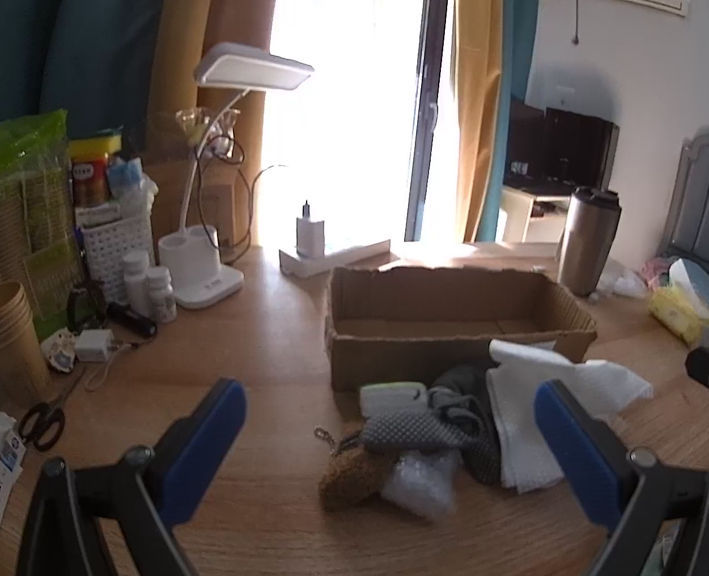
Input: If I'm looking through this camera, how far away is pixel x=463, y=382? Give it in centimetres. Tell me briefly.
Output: The camera is separated from pixel x=463, y=382 by 25.3 centimetres.
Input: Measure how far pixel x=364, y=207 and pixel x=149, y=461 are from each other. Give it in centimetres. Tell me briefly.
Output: As the crow flies, pixel x=364, y=207 to pixel x=149, y=461 is 143.7 centimetres.
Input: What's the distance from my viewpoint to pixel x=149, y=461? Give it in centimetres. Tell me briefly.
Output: Pixel x=149, y=461 lies at roughly 6.6 centimetres from the camera.
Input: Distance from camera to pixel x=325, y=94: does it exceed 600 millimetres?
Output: yes
